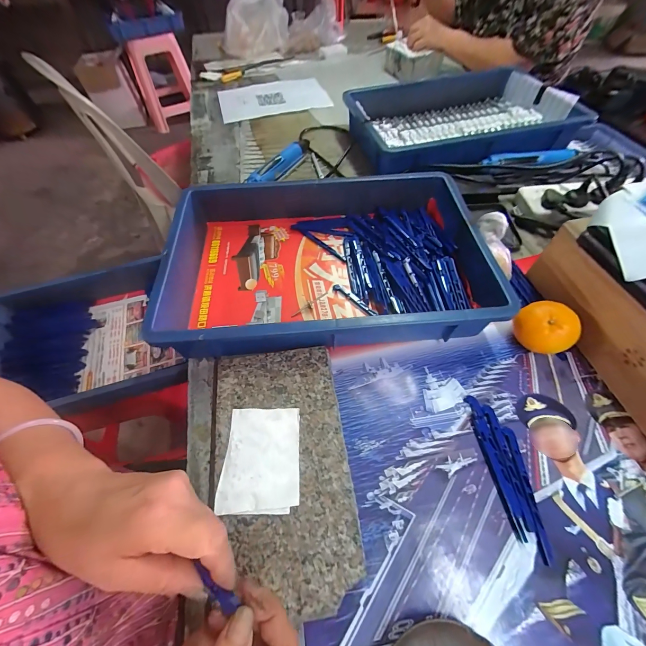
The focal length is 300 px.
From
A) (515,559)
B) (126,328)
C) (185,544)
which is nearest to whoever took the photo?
(185,544)

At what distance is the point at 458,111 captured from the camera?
0.740m

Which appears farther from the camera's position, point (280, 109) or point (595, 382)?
point (280, 109)

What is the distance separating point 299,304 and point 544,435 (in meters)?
0.336

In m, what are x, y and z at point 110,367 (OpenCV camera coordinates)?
(-0.412, 0.086, 0.581)

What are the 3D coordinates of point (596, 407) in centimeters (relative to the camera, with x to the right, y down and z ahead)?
(32.2, 9.9, 35.3)

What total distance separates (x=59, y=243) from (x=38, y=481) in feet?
6.229

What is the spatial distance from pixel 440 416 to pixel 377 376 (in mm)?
86

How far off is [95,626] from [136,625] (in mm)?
54

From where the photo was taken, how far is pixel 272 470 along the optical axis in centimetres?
29.8

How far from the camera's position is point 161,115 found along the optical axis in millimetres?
2080

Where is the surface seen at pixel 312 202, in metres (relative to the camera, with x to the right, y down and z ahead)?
(-0.018, -0.206, 0.510)

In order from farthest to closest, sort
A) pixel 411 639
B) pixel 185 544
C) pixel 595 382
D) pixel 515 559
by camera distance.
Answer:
pixel 595 382 → pixel 515 559 → pixel 411 639 → pixel 185 544

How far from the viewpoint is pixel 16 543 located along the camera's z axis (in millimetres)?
178

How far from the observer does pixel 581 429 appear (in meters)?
0.338

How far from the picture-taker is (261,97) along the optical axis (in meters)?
0.866

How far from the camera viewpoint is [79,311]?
0.643 metres

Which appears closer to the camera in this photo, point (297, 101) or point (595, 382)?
point (595, 382)

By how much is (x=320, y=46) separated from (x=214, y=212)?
101.7 cm

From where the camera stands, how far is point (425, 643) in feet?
0.789

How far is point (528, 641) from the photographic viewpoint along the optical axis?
24.9 cm

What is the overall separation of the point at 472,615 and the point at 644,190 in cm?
42.3

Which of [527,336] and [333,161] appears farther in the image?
[333,161]
